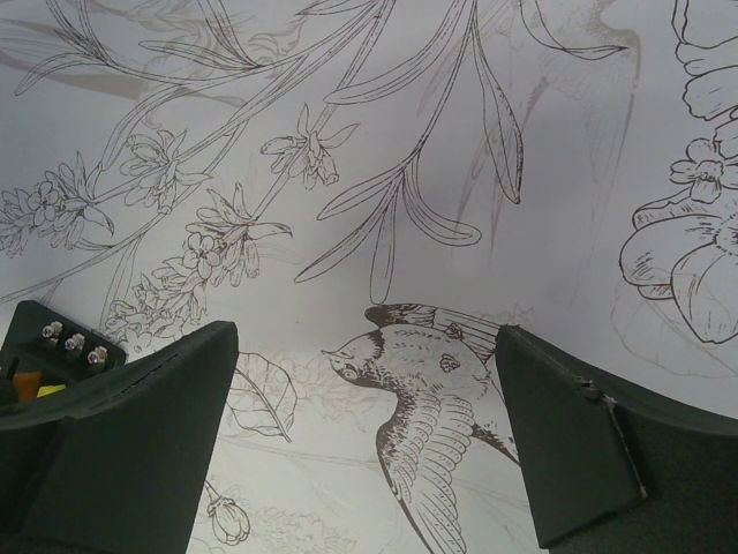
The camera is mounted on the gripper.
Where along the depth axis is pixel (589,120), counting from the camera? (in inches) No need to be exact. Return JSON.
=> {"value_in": 7}
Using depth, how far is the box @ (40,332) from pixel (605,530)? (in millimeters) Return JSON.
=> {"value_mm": 254}
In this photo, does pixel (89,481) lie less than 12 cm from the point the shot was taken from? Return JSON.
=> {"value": true}
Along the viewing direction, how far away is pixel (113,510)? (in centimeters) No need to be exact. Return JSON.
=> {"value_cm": 8}
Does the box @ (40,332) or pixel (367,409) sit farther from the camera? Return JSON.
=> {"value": "box @ (40,332)"}
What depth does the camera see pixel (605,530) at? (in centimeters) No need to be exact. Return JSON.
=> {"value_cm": 8}
